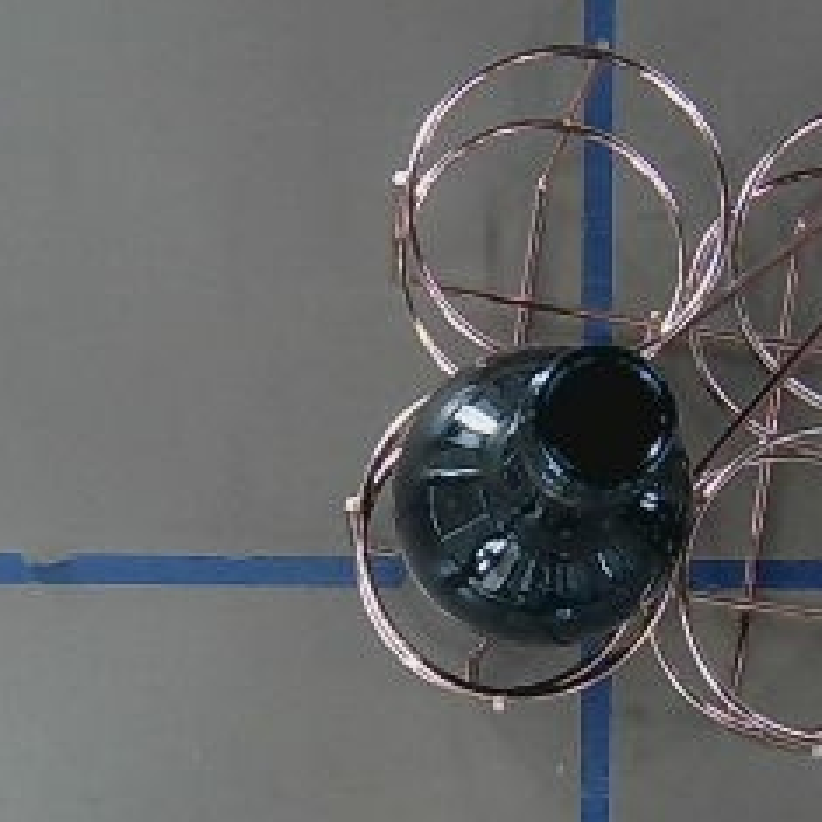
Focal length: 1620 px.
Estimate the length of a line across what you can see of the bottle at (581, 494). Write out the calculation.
Physical size ≈ 6.8 cm
Edges: (397, 494), (690, 494)
Apparent size = 690 - 397 = 293 px
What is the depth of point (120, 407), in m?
0.533
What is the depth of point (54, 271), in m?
0.533
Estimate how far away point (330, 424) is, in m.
0.536
